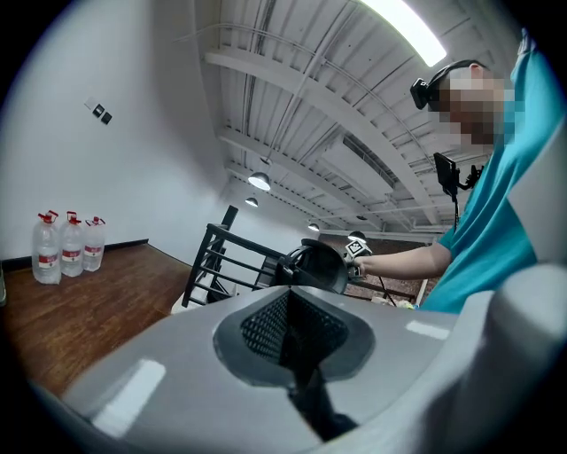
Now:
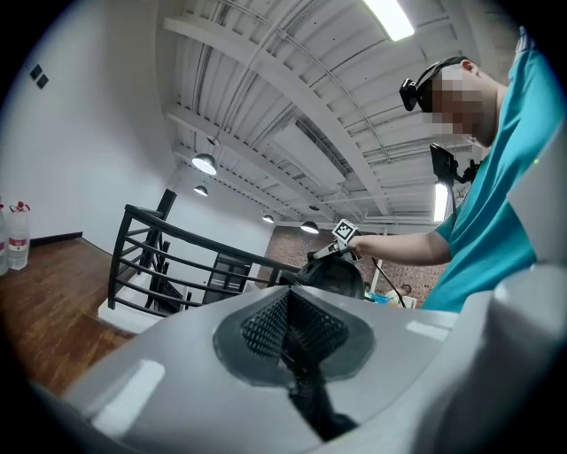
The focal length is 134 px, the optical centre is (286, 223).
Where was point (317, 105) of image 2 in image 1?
[361, 123]
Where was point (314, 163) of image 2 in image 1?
[361, 176]
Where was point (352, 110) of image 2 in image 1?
[395, 124]
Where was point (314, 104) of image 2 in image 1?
[358, 121]
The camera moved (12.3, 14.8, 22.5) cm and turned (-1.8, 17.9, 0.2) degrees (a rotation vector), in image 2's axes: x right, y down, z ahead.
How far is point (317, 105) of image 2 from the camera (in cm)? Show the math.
Match in image 1: (361, 123)
Lens distortion: too large to triangulate
Estimated depth ~ 149.6 cm
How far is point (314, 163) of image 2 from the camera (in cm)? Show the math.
Match in image 1: (361, 176)
Lens distortion: too large to triangulate
Estimated depth ~ 249.9 cm
